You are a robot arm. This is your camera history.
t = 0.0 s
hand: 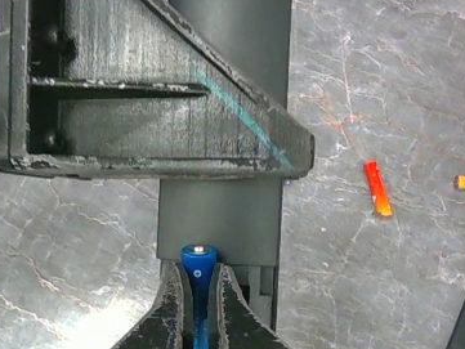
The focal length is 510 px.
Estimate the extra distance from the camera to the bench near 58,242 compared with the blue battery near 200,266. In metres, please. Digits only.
0.221
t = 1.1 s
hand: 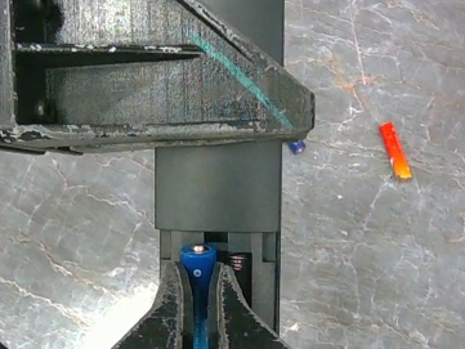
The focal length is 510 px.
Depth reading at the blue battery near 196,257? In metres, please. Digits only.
0.142
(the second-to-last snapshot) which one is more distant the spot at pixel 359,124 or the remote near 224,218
spot at pixel 359,124
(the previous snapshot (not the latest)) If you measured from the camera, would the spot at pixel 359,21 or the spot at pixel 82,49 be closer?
spot at pixel 82,49
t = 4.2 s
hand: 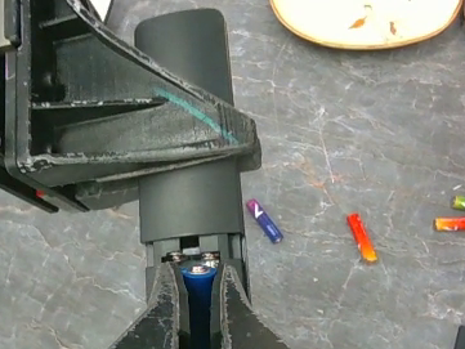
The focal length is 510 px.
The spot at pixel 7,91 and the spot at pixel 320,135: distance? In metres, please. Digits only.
0.334
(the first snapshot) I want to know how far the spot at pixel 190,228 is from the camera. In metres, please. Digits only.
0.152
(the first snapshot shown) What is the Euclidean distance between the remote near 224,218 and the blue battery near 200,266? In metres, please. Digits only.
0.018
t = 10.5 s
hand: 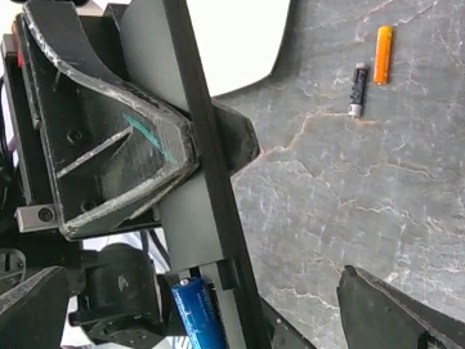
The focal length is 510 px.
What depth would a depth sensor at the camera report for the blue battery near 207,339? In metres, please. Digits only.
0.157
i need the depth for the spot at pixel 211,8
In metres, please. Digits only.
0.608
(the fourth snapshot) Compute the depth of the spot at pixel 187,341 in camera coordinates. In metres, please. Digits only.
0.559
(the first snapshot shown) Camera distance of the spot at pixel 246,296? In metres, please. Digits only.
0.153
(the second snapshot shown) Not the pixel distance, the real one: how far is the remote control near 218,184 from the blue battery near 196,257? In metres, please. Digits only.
0.022
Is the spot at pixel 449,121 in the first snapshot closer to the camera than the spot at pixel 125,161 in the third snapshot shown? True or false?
False
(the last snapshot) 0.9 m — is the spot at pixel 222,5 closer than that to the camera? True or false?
True
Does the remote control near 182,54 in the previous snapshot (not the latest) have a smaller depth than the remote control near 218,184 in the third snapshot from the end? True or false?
False
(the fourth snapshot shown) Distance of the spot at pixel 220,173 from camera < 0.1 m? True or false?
False
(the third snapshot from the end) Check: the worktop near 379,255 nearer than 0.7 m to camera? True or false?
True
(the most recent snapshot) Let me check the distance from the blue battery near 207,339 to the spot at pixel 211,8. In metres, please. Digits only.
0.514
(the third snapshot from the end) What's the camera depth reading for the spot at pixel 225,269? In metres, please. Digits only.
0.140
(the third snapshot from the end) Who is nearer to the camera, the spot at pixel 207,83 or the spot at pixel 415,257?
spot at pixel 207,83
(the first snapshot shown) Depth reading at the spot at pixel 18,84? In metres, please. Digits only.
0.136
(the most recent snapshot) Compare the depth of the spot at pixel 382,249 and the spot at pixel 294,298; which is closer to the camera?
spot at pixel 382,249
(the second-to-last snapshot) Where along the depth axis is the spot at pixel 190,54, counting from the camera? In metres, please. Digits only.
0.201
